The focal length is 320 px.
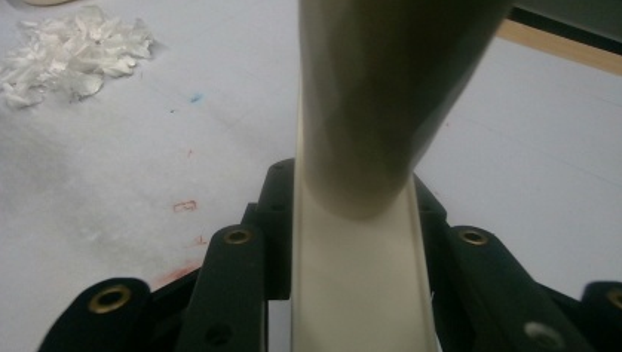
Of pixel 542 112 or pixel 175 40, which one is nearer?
pixel 542 112

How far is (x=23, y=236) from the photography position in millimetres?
189

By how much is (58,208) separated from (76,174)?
0.088 ft

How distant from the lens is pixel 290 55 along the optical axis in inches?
12.35

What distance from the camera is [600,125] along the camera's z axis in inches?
10.68

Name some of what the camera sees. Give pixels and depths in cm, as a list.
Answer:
- scraps (70, 49): 28.9 cm

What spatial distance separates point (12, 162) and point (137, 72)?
0.12m

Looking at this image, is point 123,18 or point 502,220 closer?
point 502,220

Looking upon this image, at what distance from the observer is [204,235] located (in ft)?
0.64

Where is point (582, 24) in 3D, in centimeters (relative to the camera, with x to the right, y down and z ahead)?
(103.5, -57.7, 122.2)

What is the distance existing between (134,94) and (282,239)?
0.825 ft

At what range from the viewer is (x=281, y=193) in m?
0.09

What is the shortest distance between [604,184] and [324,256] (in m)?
0.27

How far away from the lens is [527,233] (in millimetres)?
206

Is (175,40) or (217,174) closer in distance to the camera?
(217,174)

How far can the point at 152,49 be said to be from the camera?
30.9 cm

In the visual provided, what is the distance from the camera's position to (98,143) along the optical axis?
0.23m

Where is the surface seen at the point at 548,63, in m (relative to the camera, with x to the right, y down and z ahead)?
(0.240, -0.114, 0.324)
